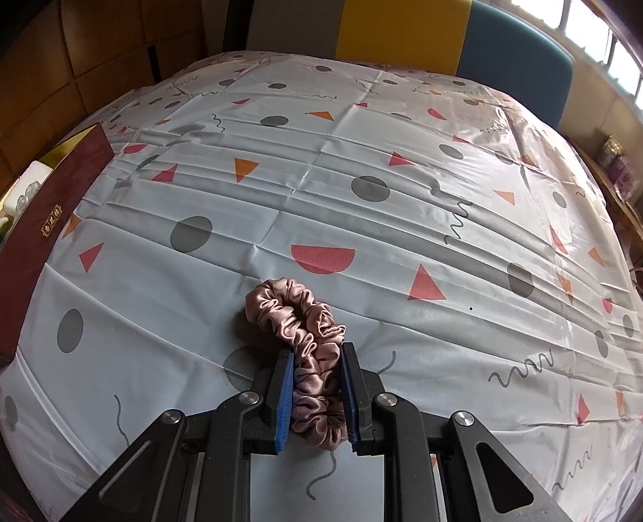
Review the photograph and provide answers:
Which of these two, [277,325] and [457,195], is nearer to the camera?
[277,325]

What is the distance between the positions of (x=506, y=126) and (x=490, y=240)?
298 mm

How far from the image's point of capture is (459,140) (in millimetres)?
273

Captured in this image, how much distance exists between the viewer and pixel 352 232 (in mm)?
165

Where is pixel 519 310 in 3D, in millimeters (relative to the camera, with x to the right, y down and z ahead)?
(142, 31, 140)

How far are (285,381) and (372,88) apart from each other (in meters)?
0.468

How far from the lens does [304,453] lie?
9.1cm

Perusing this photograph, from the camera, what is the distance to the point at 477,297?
14.4 centimetres

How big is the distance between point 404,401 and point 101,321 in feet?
0.559

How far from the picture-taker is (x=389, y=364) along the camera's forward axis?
11.9 cm

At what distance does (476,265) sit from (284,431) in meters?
0.161

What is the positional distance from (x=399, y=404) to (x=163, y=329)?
4.80 inches

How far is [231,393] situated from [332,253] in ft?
0.318

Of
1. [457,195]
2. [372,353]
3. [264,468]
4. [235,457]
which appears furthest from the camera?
[457,195]

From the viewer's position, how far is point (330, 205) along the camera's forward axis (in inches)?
6.99

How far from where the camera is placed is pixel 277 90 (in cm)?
33.5

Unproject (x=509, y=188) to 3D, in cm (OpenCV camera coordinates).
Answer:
(21.1, -8.7, 22.3)

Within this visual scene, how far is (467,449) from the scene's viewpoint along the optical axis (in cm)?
4.8

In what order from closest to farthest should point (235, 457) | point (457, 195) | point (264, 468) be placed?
point (235, 457)
point (264, 468)
point (457, 195)

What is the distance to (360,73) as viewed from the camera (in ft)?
1.364

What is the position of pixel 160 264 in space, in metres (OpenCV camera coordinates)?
(-0.102, 0.000, 0.140)

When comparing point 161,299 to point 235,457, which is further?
point 161,299

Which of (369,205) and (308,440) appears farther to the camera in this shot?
(369,205)
